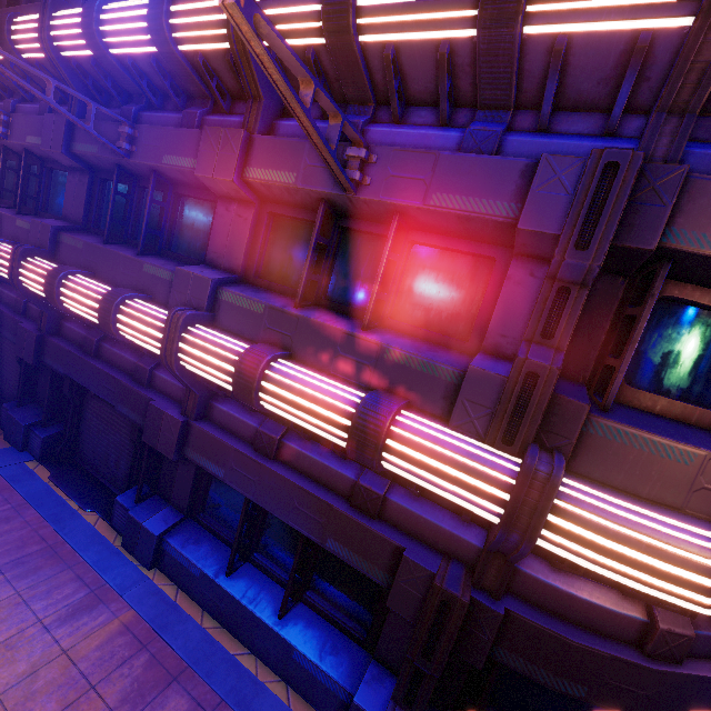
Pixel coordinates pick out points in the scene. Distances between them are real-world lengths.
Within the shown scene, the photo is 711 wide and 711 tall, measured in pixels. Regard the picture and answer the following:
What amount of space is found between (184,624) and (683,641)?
22.0ft

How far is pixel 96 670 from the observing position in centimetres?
486

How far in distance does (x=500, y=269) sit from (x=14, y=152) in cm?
1251

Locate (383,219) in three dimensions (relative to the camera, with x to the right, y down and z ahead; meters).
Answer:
(0.39, -1.88, 4.91)

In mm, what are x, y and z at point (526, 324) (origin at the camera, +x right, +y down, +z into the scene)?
(2005, -359, 4180)

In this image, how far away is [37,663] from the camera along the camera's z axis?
15.6ft

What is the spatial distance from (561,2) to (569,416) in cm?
379

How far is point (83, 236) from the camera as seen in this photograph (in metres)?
7.73

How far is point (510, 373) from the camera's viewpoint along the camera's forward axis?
3613 millimetres

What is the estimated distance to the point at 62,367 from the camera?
7848mm

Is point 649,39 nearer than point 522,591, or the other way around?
point 649,39

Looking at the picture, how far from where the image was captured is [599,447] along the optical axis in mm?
3566

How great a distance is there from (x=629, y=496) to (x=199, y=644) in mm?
6322

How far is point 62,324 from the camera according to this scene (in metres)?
8.33

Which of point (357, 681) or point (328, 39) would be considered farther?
point (357, 681)

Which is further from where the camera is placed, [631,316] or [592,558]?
[631,316]

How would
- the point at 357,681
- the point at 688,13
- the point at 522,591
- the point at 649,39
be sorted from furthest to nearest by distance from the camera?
1. the point at 357,681
2. the point at 522,591
3. the point at 649,39
4. the point at 688,13

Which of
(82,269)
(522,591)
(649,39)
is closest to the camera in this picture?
(649,39)

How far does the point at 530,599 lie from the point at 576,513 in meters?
1.69

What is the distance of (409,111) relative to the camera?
4.76m

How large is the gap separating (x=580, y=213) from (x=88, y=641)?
27.3 ft

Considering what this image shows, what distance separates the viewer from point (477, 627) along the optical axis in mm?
3969

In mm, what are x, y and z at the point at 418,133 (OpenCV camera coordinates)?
(803, -2837, 4551)
